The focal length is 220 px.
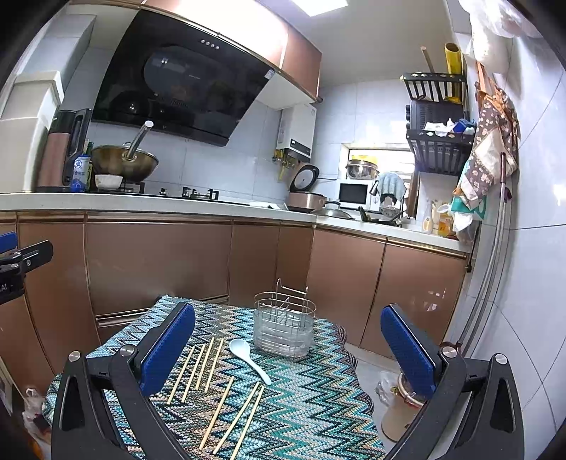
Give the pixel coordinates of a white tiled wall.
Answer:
(531, 247)

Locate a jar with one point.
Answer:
(399, 410)

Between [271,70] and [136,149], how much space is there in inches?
35.55

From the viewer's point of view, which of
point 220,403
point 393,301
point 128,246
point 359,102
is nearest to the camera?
point 220,403

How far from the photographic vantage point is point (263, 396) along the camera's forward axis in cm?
33.2

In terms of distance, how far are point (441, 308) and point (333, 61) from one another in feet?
6.501

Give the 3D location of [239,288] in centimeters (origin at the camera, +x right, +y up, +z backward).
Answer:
(-21.6, -21.2, -93.8)

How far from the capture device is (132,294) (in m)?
0.564

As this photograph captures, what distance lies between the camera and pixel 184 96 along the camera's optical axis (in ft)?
2.683

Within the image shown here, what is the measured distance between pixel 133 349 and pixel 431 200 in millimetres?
1673

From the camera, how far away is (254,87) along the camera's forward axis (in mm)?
1026

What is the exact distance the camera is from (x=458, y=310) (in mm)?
723

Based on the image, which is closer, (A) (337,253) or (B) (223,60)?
(B) (223,60)

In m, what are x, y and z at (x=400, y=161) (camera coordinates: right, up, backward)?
(0.925, 0.659, -1.543)

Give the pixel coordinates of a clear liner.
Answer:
(283, 325)

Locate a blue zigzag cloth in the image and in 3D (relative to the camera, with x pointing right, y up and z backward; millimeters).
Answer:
(311,399), at (44, -304, -337)

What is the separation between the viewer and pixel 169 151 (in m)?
1.055

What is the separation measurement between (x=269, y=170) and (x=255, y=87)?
732 millimetres

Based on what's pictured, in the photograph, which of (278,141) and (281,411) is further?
(278,141)

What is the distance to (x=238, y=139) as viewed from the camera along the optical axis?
1.409 metres

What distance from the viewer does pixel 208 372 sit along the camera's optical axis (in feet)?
1.221
